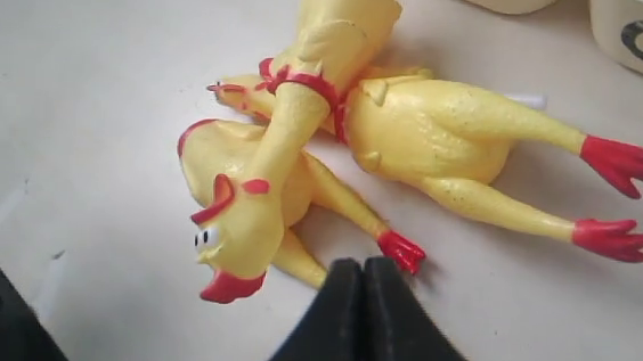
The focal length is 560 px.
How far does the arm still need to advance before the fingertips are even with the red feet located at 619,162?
0.178 m from the fingertips.
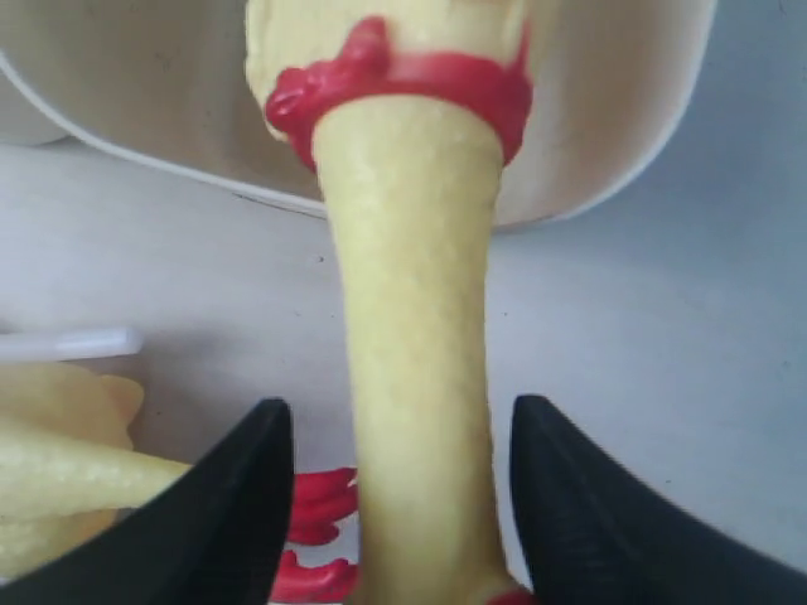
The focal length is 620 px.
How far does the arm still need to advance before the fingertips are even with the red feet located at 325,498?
0.054 m from the fingertips.
